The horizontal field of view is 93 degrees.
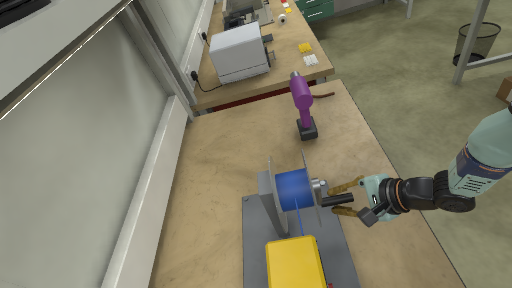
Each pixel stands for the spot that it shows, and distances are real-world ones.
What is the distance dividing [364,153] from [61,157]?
777mm

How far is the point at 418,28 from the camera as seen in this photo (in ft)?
8.943

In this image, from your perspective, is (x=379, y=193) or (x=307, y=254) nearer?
(x=307, y=254)

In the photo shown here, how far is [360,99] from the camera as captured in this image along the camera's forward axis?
2185mm

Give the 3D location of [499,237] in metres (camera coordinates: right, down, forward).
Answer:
(1.217, 0.467, 1.218)

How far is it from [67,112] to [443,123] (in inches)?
85.28

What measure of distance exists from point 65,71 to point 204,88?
791mm

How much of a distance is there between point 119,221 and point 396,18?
3628 mm

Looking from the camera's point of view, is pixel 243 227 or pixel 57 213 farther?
pixel 243 227

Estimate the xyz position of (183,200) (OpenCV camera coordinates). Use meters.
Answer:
(-0.244, 0.190, 0.821)

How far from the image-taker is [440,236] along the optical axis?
4.231ft

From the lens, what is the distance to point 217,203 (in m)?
0.774

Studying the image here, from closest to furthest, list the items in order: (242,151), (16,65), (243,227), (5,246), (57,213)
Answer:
(16,65) → (5,246) → (57,213) → (243,227) → (242,151)

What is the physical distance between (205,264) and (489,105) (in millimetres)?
2230

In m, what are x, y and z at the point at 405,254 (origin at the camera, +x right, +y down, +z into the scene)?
(0.332, 0.245, 0.541)

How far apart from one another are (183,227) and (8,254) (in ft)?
1.353

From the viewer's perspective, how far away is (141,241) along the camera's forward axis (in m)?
0.609

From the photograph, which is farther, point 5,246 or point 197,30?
point 197,30

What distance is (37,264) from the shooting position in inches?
16.23

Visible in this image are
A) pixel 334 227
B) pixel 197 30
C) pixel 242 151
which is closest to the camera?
pixel 334 227

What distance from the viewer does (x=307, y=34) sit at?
1.434 meters

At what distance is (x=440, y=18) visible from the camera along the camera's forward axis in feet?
9.005

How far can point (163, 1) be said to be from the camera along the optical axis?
122.2 cm
